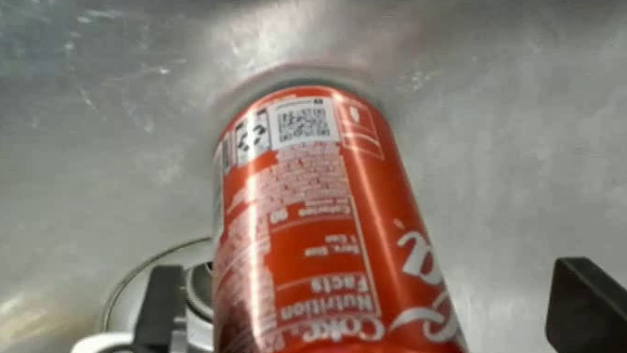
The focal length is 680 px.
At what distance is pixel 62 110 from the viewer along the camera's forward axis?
181mm

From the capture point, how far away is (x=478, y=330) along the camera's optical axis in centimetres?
25.5

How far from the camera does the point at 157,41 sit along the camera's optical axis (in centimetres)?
17.4

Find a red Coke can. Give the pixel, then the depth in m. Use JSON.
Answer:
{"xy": [307, 237], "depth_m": 0.147}

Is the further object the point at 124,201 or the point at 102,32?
the point at 124,201

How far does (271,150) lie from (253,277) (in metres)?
0.038

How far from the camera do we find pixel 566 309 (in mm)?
159

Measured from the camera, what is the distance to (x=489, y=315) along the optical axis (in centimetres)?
25.1

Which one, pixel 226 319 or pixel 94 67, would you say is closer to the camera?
pixel 226 319

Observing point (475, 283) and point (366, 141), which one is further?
point (475, 283)

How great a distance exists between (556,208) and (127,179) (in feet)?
0.448

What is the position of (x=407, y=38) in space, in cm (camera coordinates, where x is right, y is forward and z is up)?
(2.4, 18.6, 3.6)

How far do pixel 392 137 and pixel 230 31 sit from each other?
0.053 metres

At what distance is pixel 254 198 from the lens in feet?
0.532

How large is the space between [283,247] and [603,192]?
0.415 ft

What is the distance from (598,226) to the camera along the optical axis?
0.772ft

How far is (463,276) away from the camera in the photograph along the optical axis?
24.0 cm

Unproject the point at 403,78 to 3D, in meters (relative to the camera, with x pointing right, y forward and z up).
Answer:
(0.024, 0.193, 0.027)
